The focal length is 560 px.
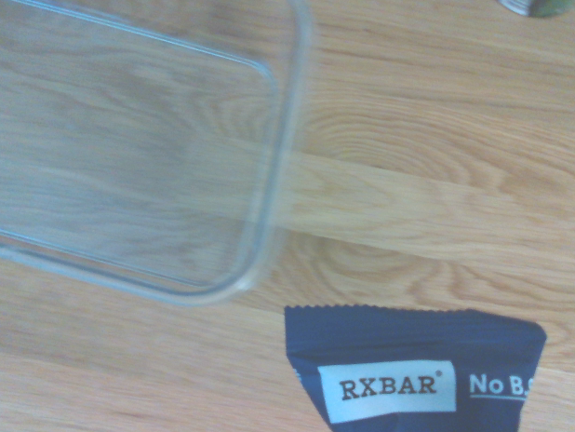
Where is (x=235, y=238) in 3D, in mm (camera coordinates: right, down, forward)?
(-31, 14, 333)

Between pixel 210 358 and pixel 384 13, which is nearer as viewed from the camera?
pixel 210 358

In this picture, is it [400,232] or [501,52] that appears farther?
[501,52]

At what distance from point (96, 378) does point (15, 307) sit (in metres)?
0.061

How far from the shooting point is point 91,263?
32.5cm

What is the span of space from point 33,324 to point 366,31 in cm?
26.9

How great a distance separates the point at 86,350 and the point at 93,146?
4.69 inches

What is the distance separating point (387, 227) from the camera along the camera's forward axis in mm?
341

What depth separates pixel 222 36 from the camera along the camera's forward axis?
1.190ft

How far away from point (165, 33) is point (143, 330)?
0.186 metres

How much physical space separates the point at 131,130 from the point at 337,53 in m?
0.139

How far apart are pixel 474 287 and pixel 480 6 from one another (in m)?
0.187

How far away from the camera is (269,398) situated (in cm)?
31.5

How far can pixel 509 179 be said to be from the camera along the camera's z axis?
1.153 ft

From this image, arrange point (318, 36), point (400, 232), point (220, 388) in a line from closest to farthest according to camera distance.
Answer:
point (220, 388) < point (400, 232) < point (318, 36)

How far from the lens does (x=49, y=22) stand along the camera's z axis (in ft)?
1.176

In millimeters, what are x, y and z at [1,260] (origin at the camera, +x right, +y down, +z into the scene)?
(-162, 25, 323)

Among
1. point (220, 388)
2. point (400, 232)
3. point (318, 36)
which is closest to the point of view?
point (220, 388)

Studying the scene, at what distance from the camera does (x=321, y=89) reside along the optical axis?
1.176 ft

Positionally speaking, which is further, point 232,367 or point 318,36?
point 318,36

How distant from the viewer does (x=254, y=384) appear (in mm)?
317

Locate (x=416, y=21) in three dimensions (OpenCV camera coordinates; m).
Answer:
(0.085, -0.128, 0.372)

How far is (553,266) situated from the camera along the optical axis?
341 mm
